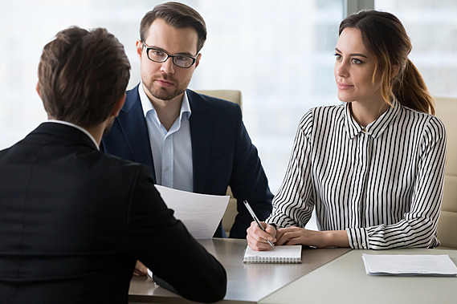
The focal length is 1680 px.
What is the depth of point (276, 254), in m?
4.01
